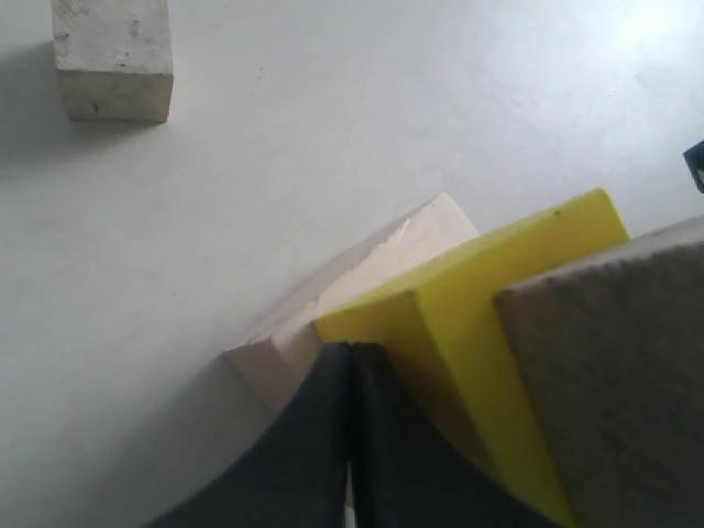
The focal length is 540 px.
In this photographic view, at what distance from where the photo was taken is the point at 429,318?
0.101 m

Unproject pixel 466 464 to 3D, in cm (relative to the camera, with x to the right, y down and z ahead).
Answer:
(1.6, 3.0, 7.3)

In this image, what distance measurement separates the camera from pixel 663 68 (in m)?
0.374

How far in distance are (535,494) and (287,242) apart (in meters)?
0.161

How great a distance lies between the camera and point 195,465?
20.7 cm

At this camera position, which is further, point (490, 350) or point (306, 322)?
point (306, 322)

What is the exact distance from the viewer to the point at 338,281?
161mm

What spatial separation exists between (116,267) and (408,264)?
0.389ft

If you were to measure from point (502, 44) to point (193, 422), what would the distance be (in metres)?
0.265

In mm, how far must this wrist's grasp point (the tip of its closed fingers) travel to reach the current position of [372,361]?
17

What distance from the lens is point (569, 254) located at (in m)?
0.119

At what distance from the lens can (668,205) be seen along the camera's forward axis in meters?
0.342

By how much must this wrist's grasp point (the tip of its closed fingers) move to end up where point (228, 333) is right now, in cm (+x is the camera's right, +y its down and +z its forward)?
(-5.2, 0.7, 10.4)

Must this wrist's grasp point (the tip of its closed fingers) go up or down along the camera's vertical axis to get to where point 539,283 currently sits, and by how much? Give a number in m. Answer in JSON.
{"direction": "up", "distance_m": 0.024}

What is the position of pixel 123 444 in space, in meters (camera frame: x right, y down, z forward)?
(-0.083, 0.075, 0.200)

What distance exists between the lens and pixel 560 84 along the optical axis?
1.094 feet

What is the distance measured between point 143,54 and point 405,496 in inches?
7.28

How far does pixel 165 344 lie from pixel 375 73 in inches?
6.71

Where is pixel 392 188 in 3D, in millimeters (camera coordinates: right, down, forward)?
(21, -25, 271)

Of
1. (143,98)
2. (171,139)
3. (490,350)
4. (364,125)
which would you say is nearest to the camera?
(490,350)

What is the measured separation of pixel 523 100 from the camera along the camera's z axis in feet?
1.045

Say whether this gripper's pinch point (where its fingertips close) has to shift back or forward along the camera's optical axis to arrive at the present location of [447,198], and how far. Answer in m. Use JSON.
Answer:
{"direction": "forward", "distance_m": 0.066}

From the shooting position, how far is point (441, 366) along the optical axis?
0.102m

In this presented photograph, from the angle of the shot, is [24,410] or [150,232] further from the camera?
[150,232]

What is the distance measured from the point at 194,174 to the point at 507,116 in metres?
0.180

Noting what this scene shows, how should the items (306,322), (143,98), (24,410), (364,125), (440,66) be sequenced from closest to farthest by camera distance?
(306,322) → (24,410) → (143,98) → (364,125) → (440,66)

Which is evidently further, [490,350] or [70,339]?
[70,339]
